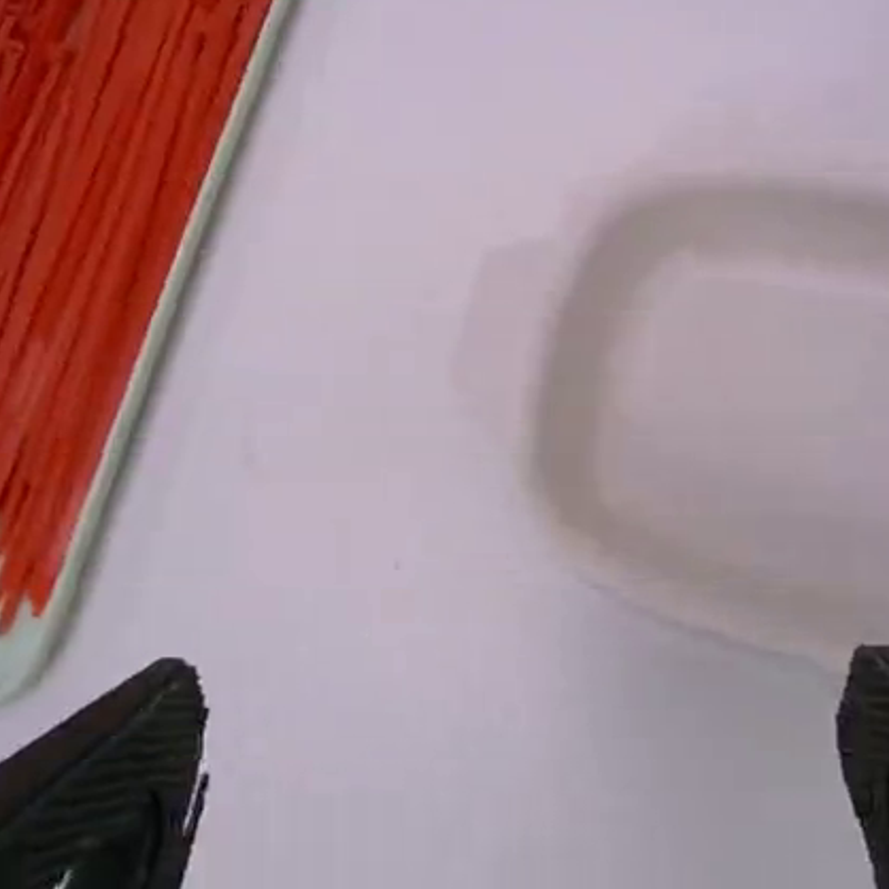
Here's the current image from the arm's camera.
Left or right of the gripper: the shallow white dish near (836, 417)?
The shallow white dish near (836, 417)? right.
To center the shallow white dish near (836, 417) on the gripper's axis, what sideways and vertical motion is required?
It's 4.1 inches right and 2.2 inches down in the gripper's frame.
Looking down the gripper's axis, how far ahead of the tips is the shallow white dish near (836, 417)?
About 6.9 inches, forward only.
